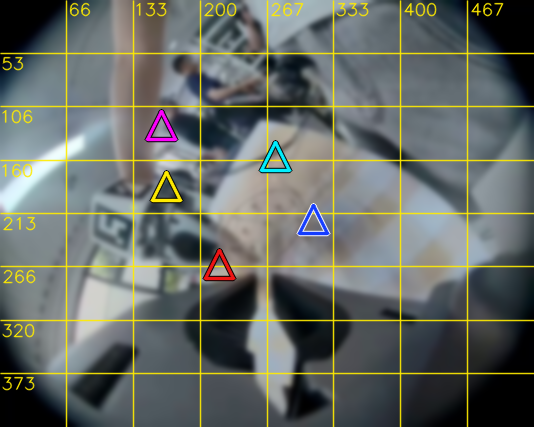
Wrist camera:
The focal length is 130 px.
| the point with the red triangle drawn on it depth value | 16.7 centimeters |
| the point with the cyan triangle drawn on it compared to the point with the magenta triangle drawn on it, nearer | The point with the cyan triangle drawn on it |
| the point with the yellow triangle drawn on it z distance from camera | 14.5 centimeters |
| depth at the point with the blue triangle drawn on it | 17.3 centimeters |
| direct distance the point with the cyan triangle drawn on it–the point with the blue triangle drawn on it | 21.7 centimeters |
